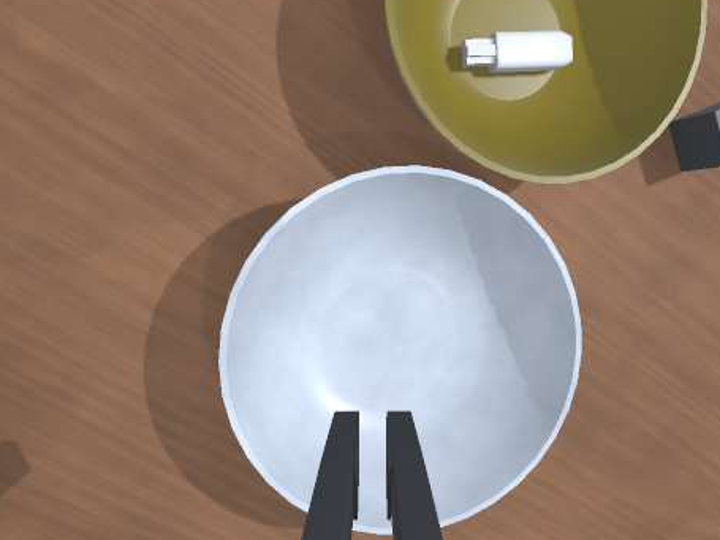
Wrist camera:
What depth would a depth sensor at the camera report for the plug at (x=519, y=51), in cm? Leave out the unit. 32.2
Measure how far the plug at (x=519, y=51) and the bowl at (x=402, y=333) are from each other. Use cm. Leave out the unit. 15.4
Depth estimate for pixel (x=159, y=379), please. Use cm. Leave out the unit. 31.8
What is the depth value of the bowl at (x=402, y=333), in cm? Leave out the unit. 33.5
